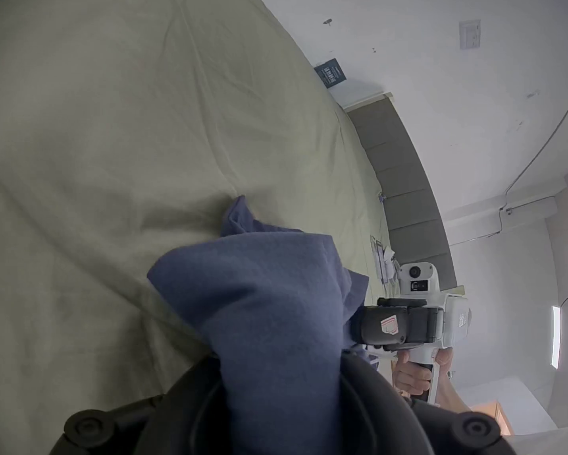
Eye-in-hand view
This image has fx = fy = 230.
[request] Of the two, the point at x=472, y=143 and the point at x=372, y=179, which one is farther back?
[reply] The point at x=472, y=143
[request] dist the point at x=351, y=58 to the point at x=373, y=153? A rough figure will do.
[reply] 22 in
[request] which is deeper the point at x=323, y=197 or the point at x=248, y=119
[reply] The point at x=323, y=197
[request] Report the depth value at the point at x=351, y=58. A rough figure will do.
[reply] 38 in
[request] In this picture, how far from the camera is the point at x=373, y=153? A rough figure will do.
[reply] 44 in
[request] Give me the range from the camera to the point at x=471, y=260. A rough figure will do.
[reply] 142 in
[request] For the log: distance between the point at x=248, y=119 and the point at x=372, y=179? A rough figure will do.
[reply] 36 in
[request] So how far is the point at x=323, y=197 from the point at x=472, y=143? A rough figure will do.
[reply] 96 in
